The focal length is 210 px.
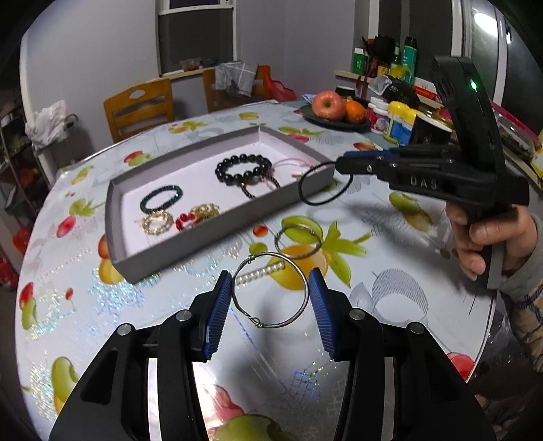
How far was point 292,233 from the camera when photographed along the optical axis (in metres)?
0.228

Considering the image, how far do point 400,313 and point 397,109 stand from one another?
47.5 cm

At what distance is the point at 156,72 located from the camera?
857mm

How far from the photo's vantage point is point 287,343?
0.475 ft

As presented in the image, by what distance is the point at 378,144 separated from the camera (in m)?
0.435

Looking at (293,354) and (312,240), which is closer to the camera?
(293,354)

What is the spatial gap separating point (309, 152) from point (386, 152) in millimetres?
148

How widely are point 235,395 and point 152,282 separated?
0.433 feet

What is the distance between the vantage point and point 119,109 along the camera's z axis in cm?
79.7

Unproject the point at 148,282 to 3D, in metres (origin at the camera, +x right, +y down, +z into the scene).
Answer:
(-0.124, 0.058, 0.178)

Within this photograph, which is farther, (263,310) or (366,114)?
(366,114)

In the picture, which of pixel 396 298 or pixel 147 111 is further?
pixel 147 111

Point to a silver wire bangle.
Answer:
(270, 291)

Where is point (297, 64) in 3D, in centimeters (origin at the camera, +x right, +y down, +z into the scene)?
(17.6, -109.7, 112.2)

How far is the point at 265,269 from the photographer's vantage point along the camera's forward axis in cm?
19.4

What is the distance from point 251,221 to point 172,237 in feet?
0.299

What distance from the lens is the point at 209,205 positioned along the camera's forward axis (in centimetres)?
25.7

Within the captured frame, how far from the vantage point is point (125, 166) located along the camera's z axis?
358 millimetres
